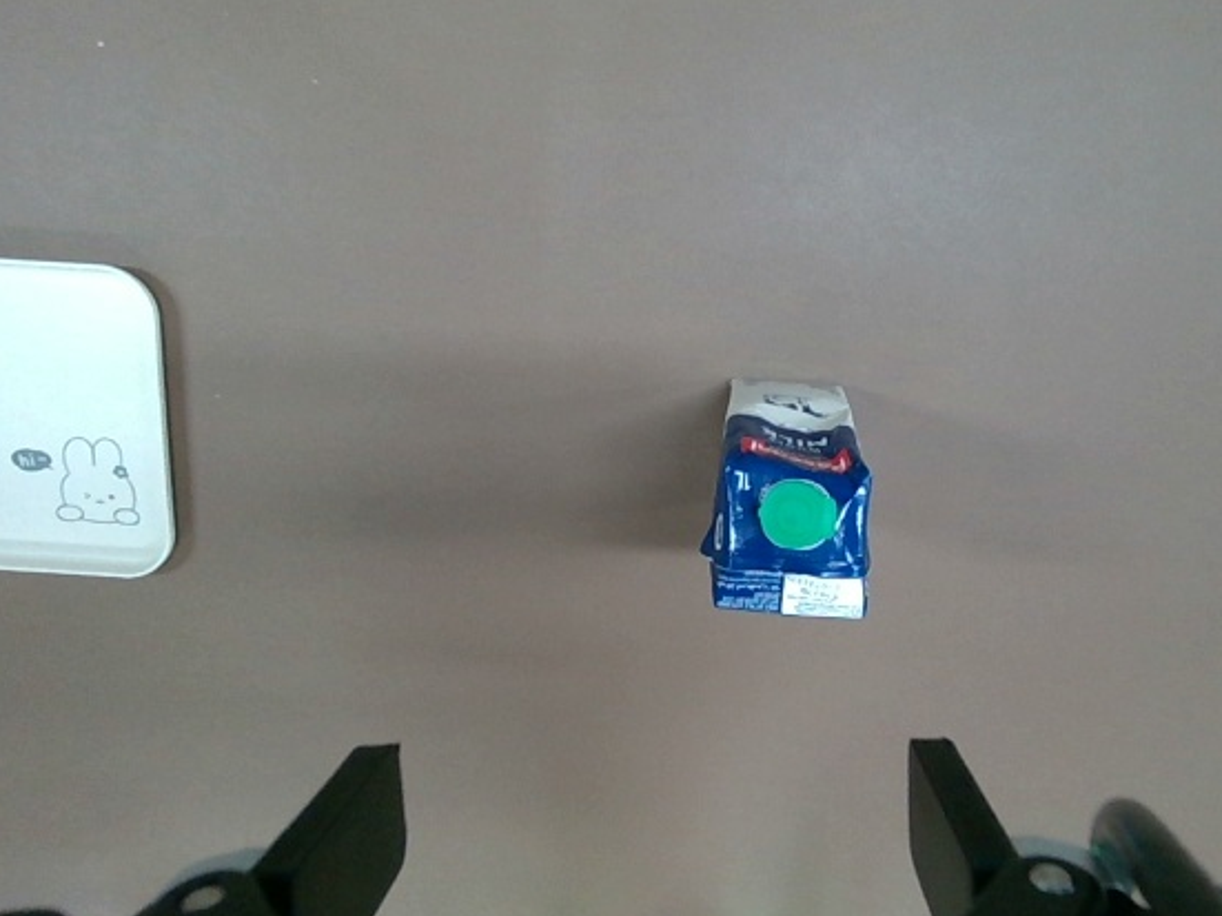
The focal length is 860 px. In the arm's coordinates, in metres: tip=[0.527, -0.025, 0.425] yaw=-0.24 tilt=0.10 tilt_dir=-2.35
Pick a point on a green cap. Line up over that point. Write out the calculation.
Green cap: pixel (799, 515)
Going straight down, the gripper lands at: (721, 405)
Error right in the image ≈ 0.040 m
Error up in the image ≈ -0.018 m
Image right, in the arm's axes = (cos(yaw), sin(yaw)) = (cos(-0.24), sin(-0.24)) = (0.971, -0.238)
Image up, in the arm's axes = (-sin(yaw), cos(yaw)) = (0.238, 0.971)
Move = error right · image right + error up · image up = 0.040 · (0.971, -0.238) + (-0.018) · (0.238, 0.971) = (0.035, -0.027) m
Goal = tip + move = (0.527, -0.025) + (0.035, -0.027) = (0.562, -0.052) m
Length of the move = √(0.035² + (-0.027)²) = 0.044 m
Lined up already (within 0.02 m)? 0.044 ≥ 0.02, so no
